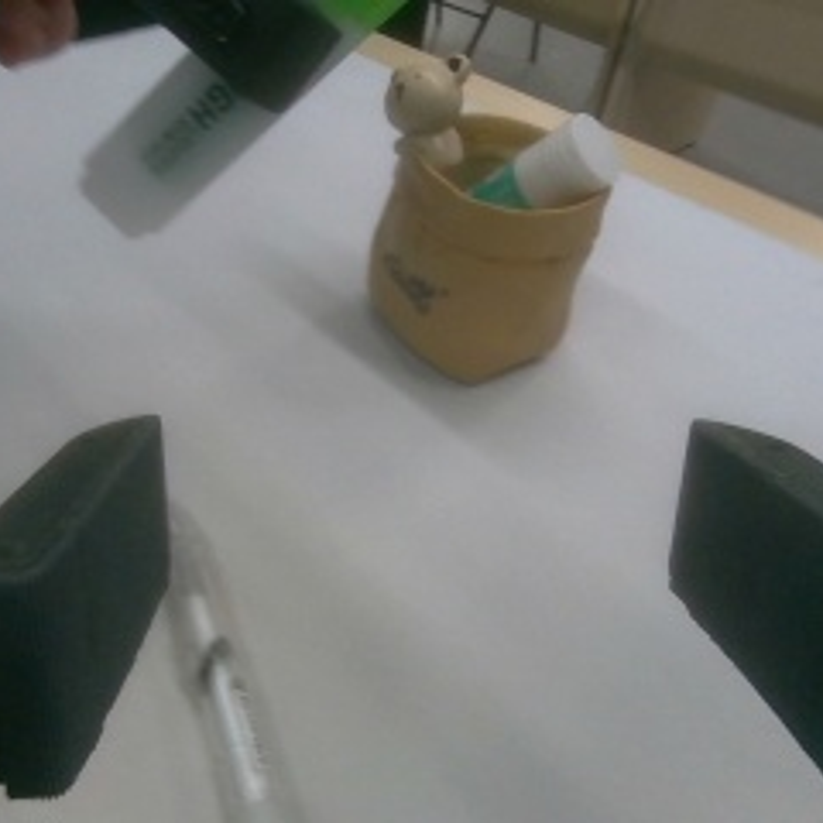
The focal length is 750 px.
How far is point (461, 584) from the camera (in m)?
0.23
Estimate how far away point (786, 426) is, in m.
0.29
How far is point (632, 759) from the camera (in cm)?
19.2
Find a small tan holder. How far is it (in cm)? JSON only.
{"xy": [478, 265], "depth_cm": 25.6}
